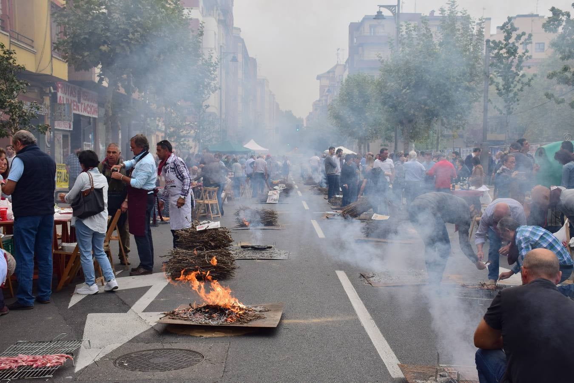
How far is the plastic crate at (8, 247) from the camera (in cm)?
699.2
